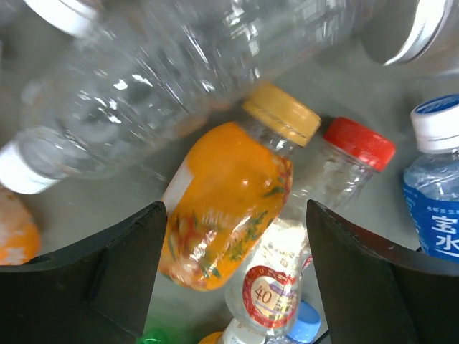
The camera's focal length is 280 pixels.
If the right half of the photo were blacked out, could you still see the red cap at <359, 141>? no
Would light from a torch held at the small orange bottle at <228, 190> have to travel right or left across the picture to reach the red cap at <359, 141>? right
